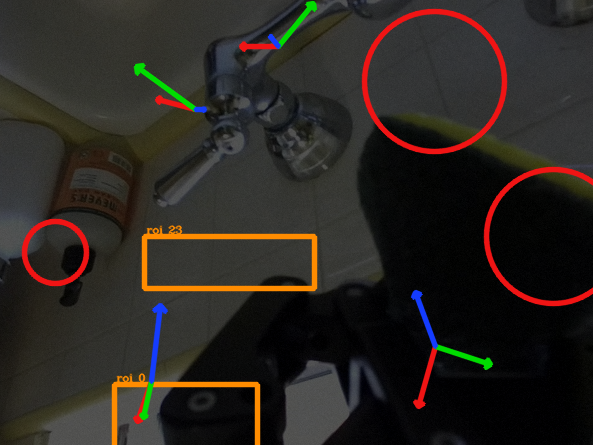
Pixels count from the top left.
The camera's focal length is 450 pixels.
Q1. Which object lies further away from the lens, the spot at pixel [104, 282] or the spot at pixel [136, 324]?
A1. spot at pixel [104, 282]

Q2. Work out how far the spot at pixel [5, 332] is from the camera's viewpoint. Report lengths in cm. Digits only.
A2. 59.3

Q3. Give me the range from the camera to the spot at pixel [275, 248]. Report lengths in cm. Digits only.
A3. 33.5

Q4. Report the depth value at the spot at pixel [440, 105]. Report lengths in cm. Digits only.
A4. 29.1

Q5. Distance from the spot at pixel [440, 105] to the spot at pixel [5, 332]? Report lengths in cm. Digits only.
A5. 58.5

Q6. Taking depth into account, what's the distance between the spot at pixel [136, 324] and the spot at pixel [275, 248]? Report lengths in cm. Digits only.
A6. 16.4

